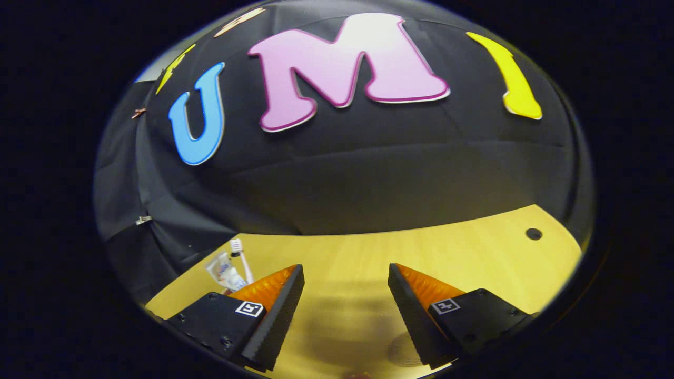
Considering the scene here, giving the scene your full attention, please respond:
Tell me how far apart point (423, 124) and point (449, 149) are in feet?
0.251

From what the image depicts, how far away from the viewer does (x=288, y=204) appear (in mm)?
416

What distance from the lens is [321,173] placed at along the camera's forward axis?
34.8 cm

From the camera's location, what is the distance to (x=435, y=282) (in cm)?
9.2

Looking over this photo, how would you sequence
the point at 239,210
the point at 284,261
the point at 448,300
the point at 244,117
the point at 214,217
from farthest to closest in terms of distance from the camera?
the point at 214,217 > the point at 239,210 > the point at 284,261 > the point at 244,117 > the point at 448,300

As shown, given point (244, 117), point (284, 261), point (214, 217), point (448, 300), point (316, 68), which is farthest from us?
point (214, 217)

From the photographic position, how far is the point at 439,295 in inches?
2.98

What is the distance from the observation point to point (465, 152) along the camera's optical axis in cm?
25.8

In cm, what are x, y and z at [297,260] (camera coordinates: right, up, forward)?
(-10.1, -18.3, 37.9)

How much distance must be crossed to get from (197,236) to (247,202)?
1.327ft

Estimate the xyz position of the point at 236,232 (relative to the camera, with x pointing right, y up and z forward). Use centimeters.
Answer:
(-40.3, -17.1, 56.4)

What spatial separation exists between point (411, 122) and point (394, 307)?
1.155ft

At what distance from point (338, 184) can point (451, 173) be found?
9.51 inches

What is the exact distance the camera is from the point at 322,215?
41.8cm

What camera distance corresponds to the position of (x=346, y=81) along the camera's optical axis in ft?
0.774

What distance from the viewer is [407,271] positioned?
0.119m

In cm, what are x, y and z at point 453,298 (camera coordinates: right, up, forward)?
(6.7, -6.9, 6.2)

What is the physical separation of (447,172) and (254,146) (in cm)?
42.1

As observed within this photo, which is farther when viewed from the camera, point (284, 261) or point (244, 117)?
point (284, 261)

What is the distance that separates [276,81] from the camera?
0.249 m

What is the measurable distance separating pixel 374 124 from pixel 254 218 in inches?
17.54

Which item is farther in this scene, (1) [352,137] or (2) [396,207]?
(2) [396,207]

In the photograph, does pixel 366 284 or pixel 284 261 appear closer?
pixel 366 284
